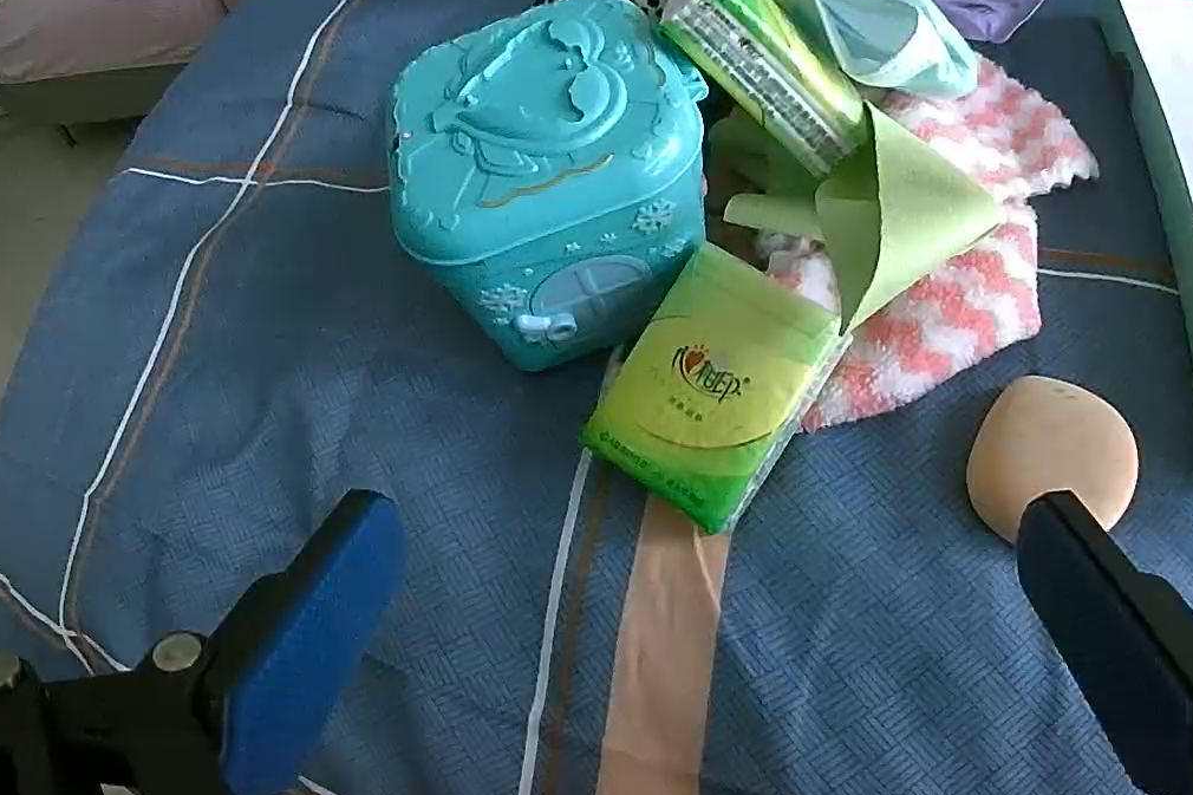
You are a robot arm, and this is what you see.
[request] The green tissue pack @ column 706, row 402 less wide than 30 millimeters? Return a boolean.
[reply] False
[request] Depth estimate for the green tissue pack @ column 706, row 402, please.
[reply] I'd say 180 millimeters.
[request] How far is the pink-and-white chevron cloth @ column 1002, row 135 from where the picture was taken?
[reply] Roughly 247 millimeters.
